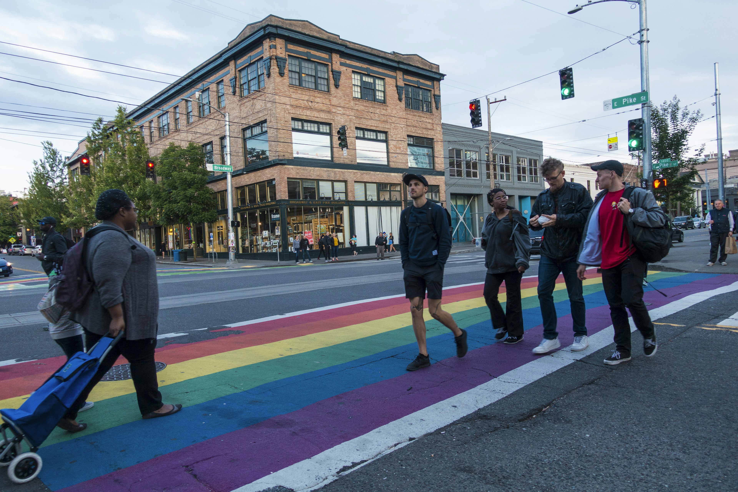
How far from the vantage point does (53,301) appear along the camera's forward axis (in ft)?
11.6

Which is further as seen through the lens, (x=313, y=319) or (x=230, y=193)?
(x=230, y=193)

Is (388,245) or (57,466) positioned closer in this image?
(57,466)

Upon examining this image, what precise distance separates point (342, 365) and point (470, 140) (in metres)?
38.7

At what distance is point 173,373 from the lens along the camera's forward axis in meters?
4.77

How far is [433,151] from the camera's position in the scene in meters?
37.8

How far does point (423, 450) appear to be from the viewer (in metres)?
2.93

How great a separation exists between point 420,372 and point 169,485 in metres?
2.51

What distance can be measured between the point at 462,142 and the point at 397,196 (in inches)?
373

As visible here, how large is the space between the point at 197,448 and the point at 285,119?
27.7 metres

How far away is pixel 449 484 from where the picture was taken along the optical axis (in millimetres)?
2512

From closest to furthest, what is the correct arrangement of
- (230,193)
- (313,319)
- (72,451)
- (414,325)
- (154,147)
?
(72,451) → (414,325) → (313,319) → (230,193) → (154,147)

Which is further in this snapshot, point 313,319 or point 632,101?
point 632,101

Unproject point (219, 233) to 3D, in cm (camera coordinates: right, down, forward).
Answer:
(-1145, -95, 3550)

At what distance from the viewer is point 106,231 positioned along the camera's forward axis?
10.7ft

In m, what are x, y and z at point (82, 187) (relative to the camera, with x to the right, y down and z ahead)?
(-27.77, -5.65, 44.88)

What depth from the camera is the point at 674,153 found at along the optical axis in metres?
19.5

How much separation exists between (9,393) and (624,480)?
502 cm

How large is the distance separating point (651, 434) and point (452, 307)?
5.02 metres

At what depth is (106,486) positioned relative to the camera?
2643mm

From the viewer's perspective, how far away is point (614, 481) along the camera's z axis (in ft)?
8.11

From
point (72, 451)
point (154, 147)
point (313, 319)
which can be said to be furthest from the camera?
point (154, 147)

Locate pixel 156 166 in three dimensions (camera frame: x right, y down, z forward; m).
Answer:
(-14.85, -5.56, 32.41)
